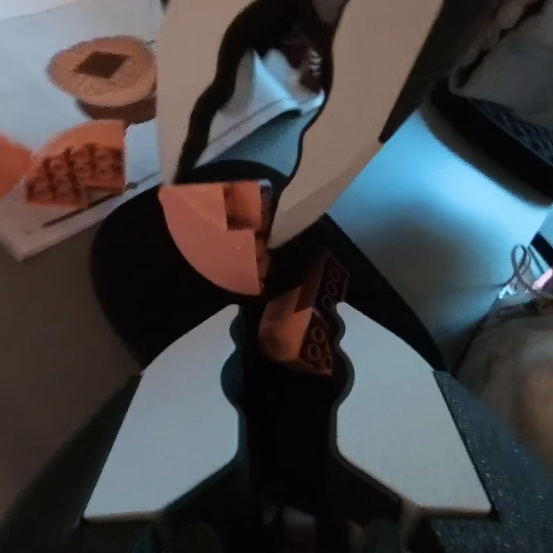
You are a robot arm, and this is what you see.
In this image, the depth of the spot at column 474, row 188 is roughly twelve inches.
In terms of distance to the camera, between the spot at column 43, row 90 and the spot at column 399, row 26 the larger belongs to the spot at column 43, row 90.
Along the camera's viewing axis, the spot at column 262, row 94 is ten inches out.
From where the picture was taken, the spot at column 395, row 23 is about five inches away.
